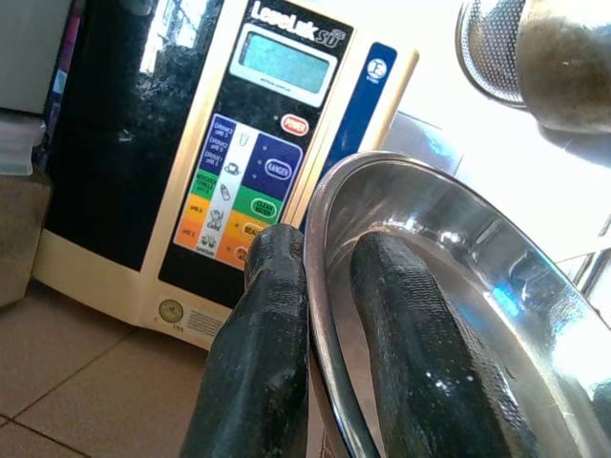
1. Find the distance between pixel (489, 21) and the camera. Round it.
38 centimeters
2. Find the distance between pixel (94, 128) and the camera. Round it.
28 centimeters
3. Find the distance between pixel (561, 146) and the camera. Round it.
42 centimeters
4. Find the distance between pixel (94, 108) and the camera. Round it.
28 centimeters
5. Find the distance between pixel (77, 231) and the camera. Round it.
29 centimeters
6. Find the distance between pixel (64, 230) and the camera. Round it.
29 centimeters
